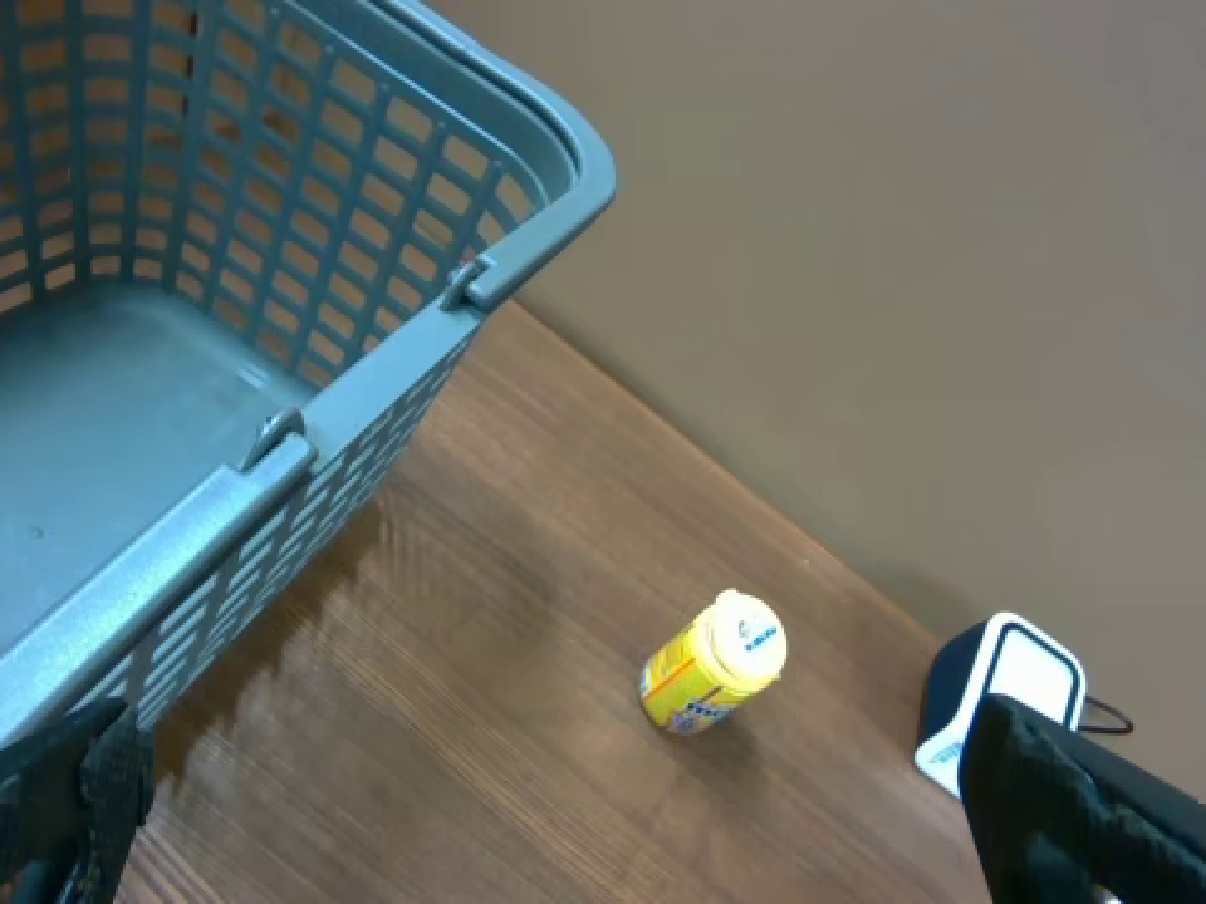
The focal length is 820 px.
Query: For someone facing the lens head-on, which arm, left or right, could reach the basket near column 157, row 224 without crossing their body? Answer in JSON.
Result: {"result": "right"}
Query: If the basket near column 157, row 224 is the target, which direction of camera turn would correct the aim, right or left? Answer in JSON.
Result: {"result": "left"}
